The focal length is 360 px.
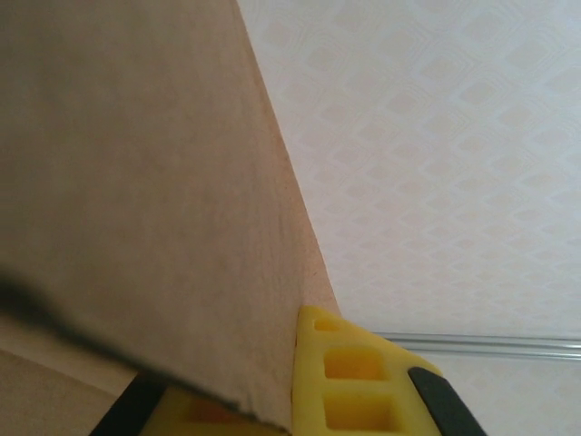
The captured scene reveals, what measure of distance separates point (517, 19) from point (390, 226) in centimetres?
29.9

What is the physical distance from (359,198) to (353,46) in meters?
0.212

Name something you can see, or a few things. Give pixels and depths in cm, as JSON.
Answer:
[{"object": "pale wall", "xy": [436, 136], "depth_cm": 38.8}]

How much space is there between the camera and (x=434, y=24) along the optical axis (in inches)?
11.88

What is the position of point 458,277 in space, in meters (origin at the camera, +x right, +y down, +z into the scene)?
(0.287, 0.103, 0.599)

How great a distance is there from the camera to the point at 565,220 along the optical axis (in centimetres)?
44.7

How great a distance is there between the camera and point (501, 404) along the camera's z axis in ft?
2.300

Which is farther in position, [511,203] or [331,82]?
[511,203]

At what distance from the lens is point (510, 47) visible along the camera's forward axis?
304mm

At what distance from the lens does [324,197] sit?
505mm

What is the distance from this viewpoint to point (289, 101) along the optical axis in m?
0.392

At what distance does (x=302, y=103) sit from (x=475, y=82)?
6.73 inches

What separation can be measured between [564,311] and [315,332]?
0.737 meters

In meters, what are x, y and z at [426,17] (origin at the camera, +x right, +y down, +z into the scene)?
(0.116, -0.169, 0.299)

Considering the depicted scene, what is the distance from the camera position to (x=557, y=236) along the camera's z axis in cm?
47.4

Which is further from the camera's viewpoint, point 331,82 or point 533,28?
point 331,82

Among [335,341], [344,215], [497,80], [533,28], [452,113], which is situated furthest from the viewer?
[344,215]

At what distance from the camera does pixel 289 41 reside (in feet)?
1.112
